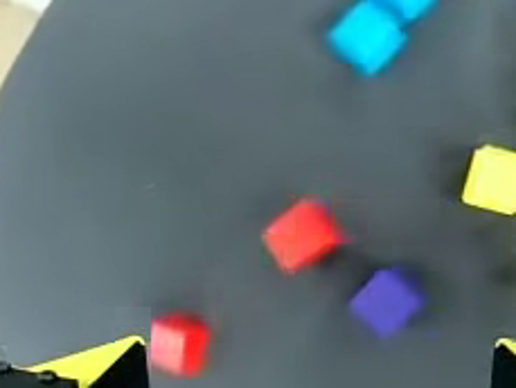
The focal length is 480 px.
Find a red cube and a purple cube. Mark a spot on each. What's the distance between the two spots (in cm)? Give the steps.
Red cube: pixel (303, 235), depth ≈ 27.8 cm
Purple cube: pixel (388, 298), depth ≈ 25.5 cm
Difference across the image ≈ 5.8 cm
Depth difference = 27.8 - 25.5 = 2.3 cm
Straight-line distance = √(difference across the image² + depth difference²) = √(5.8² + 2.3²) = 6.2 cm
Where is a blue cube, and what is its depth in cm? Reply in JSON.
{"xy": [368, 37], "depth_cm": 27.8}
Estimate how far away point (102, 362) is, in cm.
9.1
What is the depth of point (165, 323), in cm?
30.9
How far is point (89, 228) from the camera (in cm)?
37.6
